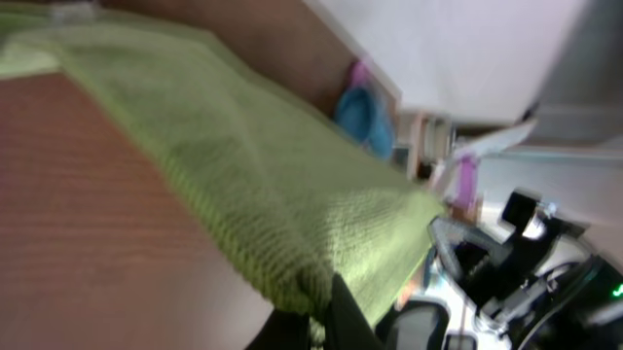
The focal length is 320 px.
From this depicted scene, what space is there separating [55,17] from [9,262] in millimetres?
156

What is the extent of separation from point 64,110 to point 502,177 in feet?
9.727

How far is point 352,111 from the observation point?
56.9 centimetres

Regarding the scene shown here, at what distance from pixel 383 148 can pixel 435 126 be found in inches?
30.00

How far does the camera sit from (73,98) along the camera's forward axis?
21.4 cm

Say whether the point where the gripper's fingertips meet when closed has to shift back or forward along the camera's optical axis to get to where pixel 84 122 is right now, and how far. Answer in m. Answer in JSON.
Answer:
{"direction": "forward", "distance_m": 0.126}

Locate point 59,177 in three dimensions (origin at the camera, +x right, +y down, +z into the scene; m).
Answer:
(-0.172, 0.001, 0.211)

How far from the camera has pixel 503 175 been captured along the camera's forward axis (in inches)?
102.56

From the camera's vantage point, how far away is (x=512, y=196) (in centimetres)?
33.5

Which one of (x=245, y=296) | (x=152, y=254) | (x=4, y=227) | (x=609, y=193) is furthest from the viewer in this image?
(x=609, y=193)

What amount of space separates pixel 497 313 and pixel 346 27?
1.669 feet

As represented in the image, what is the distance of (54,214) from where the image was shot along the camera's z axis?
21.1cm

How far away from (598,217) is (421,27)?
9.186 ft

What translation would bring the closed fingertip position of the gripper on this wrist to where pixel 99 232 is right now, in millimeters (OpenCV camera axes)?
(-162, 10, 143)

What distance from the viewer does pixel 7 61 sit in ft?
0.594

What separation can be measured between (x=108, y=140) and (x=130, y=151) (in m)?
0.019

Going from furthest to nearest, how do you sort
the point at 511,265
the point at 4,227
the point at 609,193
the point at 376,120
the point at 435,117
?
the point at 609,193 > the point at 435,117 > the point at 376,120 > the point at 511,265 > the point at 4,227

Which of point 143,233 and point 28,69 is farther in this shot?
point 143,233

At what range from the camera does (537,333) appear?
324 mm

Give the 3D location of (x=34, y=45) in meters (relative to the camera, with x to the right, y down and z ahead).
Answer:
(-0.165, -0.077, 0.185)

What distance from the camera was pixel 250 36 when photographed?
0.362m

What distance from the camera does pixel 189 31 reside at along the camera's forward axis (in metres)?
0.288

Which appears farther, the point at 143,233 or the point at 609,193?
the point at 609,193

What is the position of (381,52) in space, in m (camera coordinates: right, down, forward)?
(0.145, -0.267, 0.681)

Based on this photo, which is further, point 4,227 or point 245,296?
point 245,296

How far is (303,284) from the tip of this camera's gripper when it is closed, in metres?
0.019

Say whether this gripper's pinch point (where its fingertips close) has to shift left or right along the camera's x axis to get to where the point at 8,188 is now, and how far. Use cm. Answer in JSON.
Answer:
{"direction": "left", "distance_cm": 18.4}
